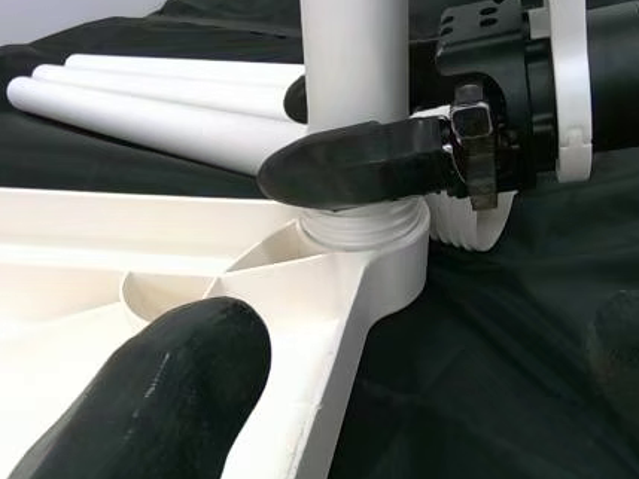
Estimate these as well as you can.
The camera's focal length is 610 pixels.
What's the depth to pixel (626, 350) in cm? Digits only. 8.5
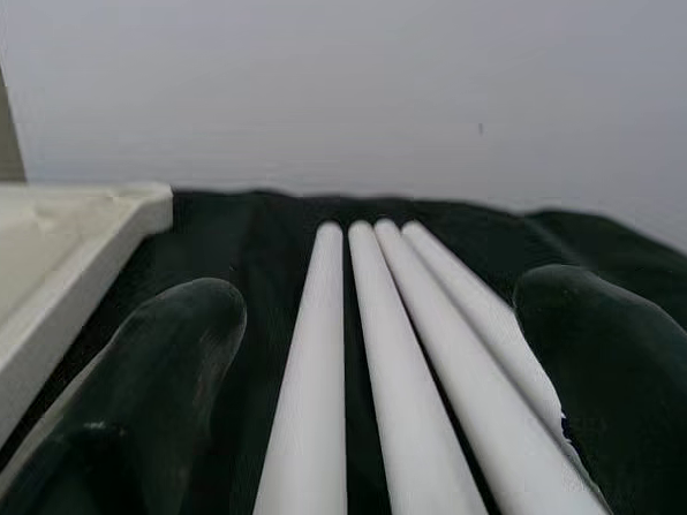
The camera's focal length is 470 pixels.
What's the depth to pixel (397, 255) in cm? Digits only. 38.8
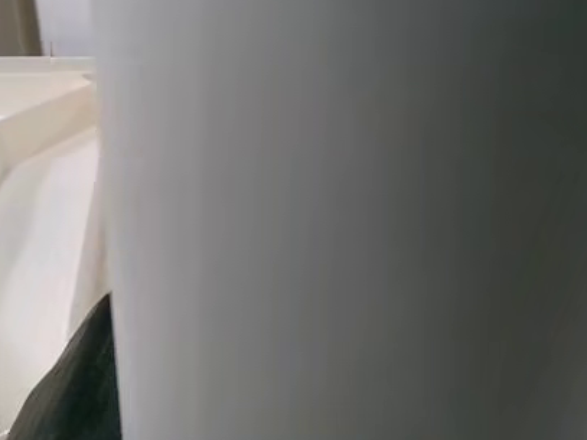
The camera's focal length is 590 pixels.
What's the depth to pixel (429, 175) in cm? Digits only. 5.2
